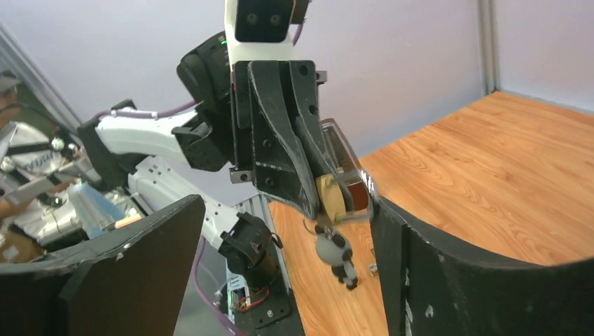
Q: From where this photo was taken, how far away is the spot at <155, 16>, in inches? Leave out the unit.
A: 24.7
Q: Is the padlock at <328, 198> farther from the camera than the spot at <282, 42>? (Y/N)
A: N
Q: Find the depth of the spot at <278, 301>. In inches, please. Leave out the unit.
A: 20.9
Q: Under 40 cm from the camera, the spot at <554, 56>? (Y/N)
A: N
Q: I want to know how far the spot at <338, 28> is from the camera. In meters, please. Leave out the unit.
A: 0.718
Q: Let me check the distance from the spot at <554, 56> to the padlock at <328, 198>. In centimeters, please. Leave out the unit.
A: 79.7
